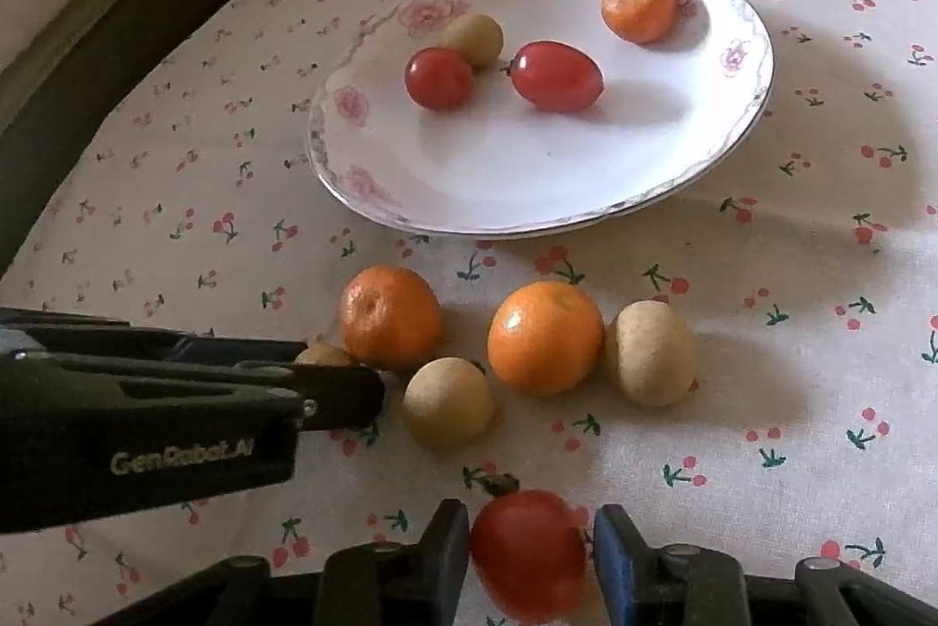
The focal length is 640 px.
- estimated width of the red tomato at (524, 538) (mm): 23
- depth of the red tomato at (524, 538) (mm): 132
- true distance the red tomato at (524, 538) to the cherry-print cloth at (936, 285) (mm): 163
